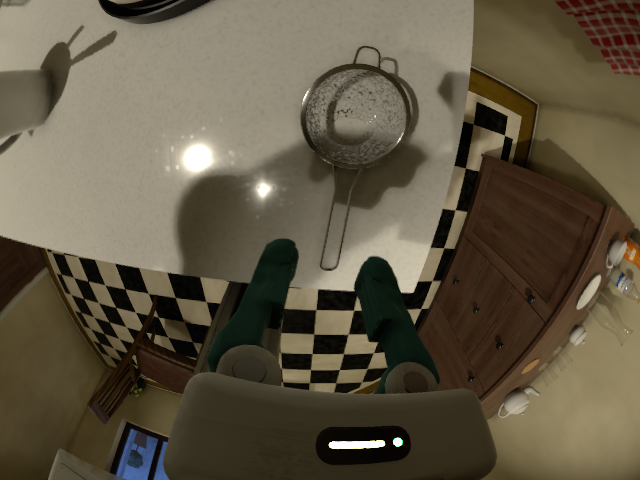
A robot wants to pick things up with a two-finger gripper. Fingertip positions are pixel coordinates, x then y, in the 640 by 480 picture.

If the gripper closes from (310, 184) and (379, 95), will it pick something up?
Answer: No

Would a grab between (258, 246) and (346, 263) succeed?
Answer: No

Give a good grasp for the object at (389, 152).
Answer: [[288, 114], [403, 147]]

